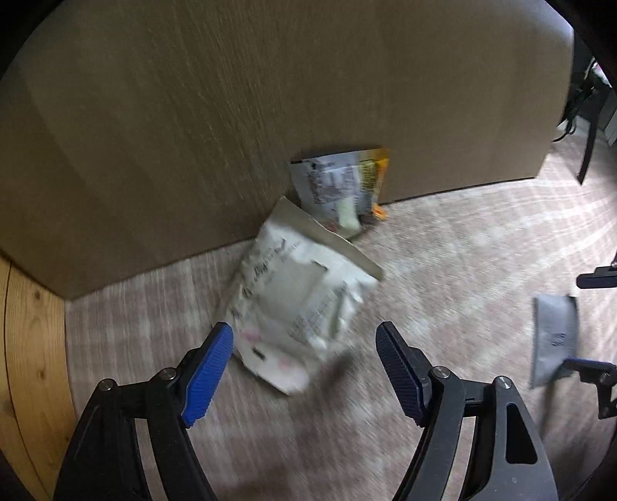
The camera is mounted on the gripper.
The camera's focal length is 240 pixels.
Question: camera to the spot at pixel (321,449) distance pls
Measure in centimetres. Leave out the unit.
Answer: 10.1

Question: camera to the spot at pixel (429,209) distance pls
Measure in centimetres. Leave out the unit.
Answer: 14.2

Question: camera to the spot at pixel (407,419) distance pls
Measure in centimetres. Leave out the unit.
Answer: 10.1

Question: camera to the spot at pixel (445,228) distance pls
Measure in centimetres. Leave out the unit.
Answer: 13.6

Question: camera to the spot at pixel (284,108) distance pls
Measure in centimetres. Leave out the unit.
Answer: 7.6

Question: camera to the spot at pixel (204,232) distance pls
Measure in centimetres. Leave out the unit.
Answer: 13.1

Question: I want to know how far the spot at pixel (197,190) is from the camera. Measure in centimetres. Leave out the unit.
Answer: 10.4

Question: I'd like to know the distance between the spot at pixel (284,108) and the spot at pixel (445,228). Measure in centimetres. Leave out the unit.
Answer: 12.3

